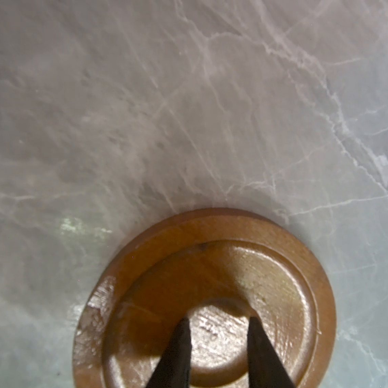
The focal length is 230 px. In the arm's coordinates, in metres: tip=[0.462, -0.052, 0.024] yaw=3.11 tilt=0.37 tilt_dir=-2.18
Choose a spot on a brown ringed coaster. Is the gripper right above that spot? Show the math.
Brown ringed coaster: at (289, 283)
Where the gripper would land: (217, 332)
Gap right in the picture: about 0.031 m
Gap up in the picture: about 0.017 m
Picture right, in the arm's axes = (cos(yaw), sin(yaw)) = (cos(3.11), sin(3.11)) = (-1.000, 0.032)
Picture up, in the arm's axes = (-sin(yaw), cos(yaw)) = (-0.032, -1.000)
Move = gap right * picture right + gap up * picture up = 0.031 * (-1.000, 0.032) + 0.017 * (-0.032, -1.000) = (-0.032, -0.016) m
New position = tip + move = (0.462, -0.052) + (-0.032, -0.016) = (0.430, -0.068) m
Length of the move = sqrt((-0.032)^2 + (-0.016)^2) = 0.036 m
Lined up (within 0.02 m)? 0.036 >= 0.02, so no
